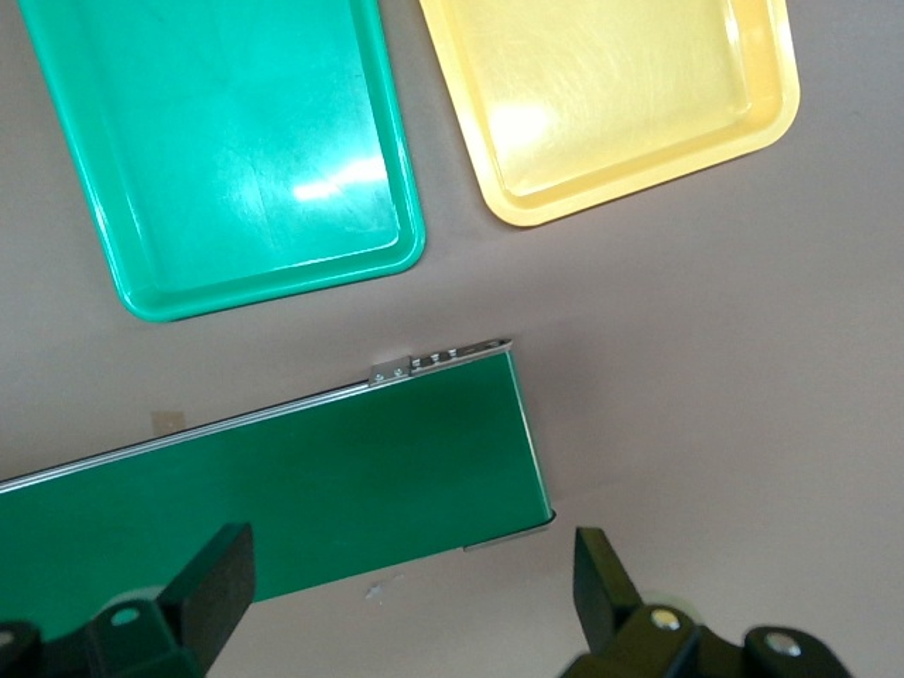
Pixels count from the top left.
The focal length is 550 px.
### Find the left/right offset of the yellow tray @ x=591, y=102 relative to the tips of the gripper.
12.5 centimetres right

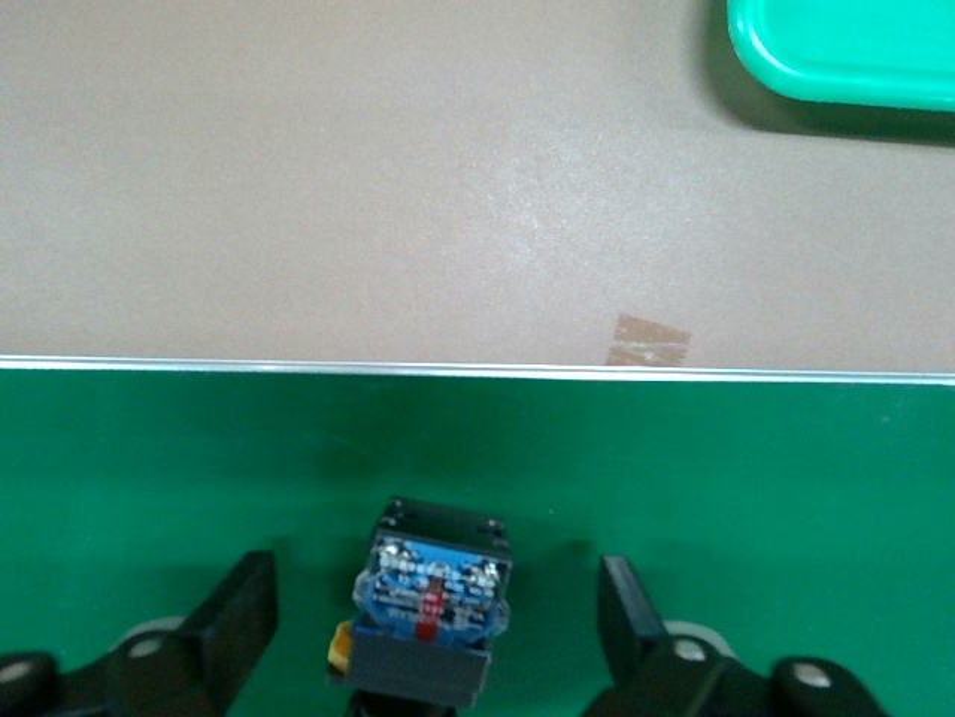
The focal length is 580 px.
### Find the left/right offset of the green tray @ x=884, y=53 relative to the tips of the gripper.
16.2 centimetres right

